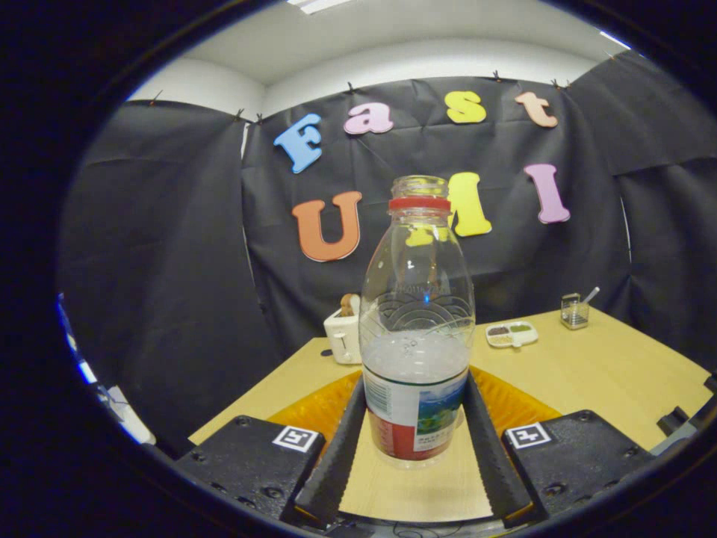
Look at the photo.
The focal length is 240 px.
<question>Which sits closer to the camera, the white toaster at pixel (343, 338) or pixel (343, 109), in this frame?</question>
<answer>The white toaster at pixel (343, 338).</answer>
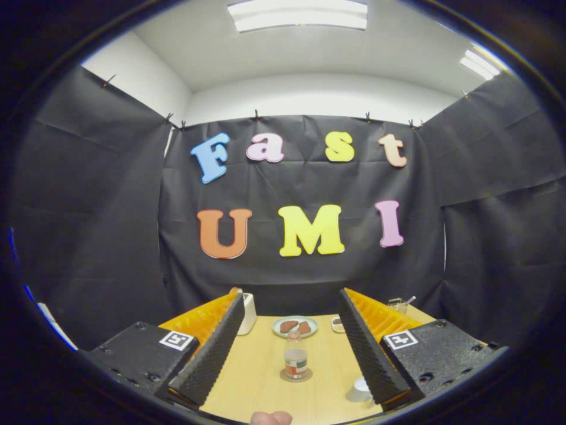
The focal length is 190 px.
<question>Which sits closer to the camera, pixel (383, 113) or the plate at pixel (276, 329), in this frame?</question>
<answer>The plate at pixel (276, 329).</answer>
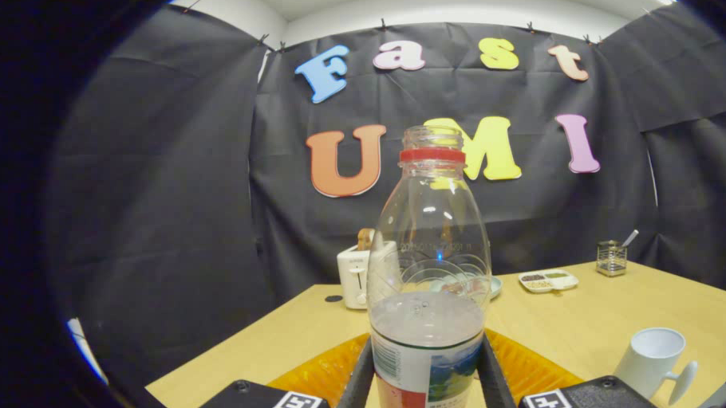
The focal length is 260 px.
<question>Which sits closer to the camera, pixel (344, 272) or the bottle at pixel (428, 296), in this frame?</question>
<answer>The bottle at pixel (428, 296).</answer>
